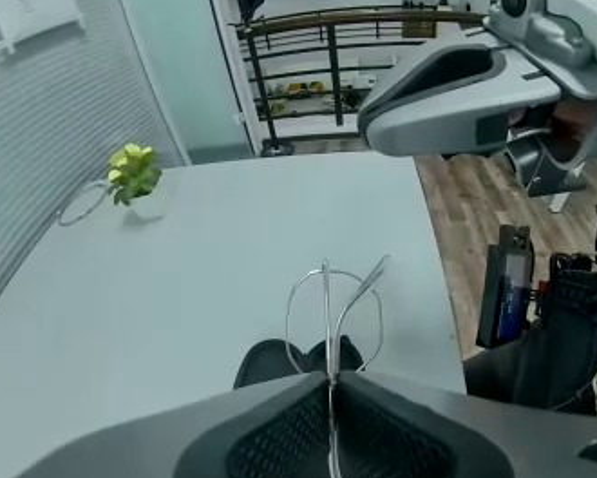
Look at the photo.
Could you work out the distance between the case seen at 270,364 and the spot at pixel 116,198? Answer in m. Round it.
The Euclidean distance from the case seen at 270,364 to the spot at pixel 116,198 measures 0.46 metres.
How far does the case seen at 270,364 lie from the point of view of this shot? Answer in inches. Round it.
Looking through the camera, the case seen at 270,364 is about 11 inches away.
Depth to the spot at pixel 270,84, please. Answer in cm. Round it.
Seen from the camera, the spot at pixel 270,84 lies at a depth of 231 centimetres.
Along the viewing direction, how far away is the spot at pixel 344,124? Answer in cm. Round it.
The estimated depth of the spot at pixel 344,124 from the camera is 227 centimetres.
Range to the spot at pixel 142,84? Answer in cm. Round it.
The depth of the spot at pixel 142,84 is 101 centimetres.
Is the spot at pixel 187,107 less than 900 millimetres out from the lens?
no
